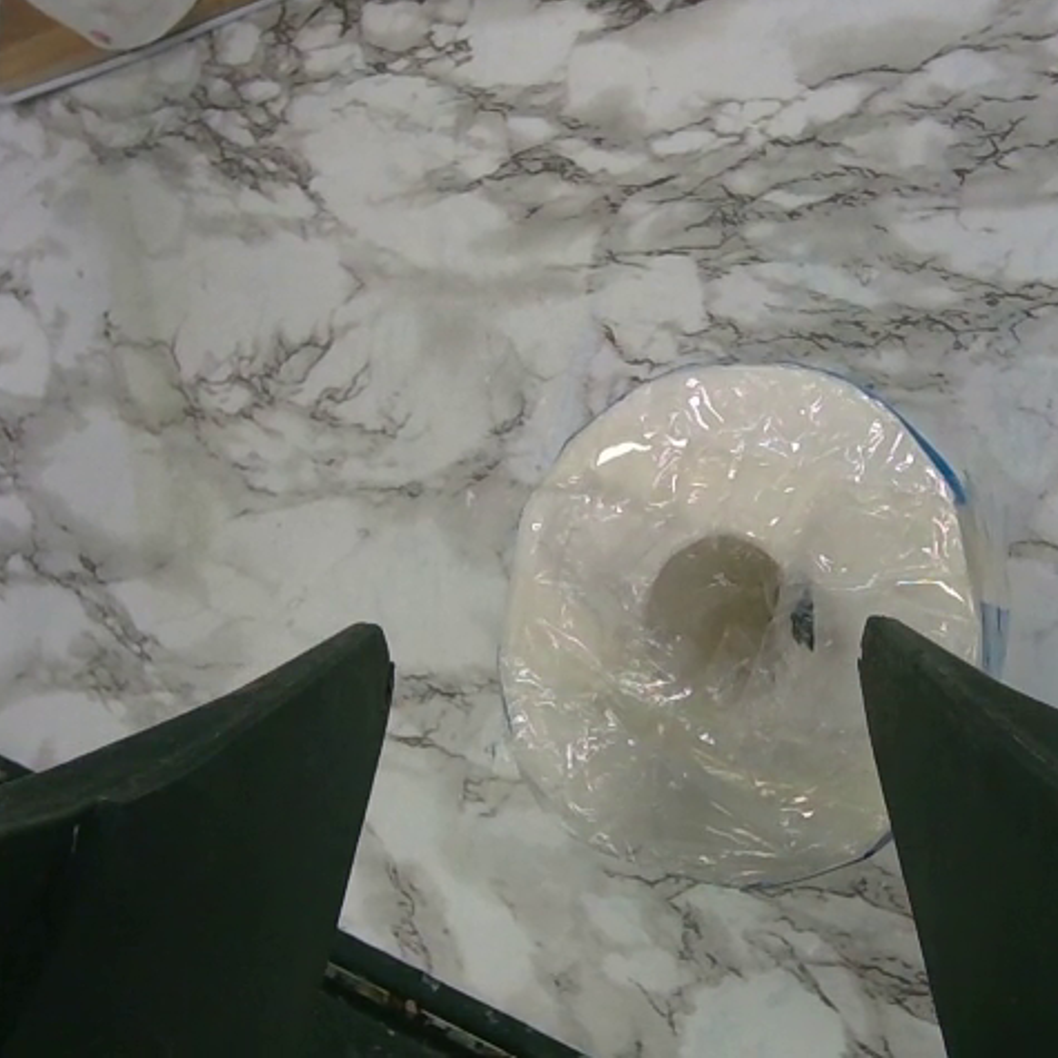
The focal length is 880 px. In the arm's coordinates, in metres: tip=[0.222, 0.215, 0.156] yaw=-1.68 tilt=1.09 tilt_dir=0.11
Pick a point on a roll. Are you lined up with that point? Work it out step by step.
Roll: pixel (718, 535)
Spot straight below the gripper: (695, 650)
Offset right in the picture ≈ 0.005 m
Offset up in the picture ≈ 0.024 m
Picture right, in the arm's axes = (cos(yaw), sin(yaw)) = (cos(-1.68), sin(-1.68)) = (-0.109, -0.994)
Picture up, in the arm's axes = (-sin(yaw), cos(yaw)) = (0.994, -0.109)
Move = offset right · picture right + offset up · picture up = 0.005 · (-0.109, -0.994) + 0.024 · (0.994, -0.109) = (0.023, -0.008) m
Target = tip + move = (0.222, 0.215) + (0.023, -0.008) = (0.245, 0.207) m
Length of the move = √(0.023² + (-0.008)²) = 0.024 m
Lined up (within 0.02 m)? 0.024 ≥ 0.02, so no
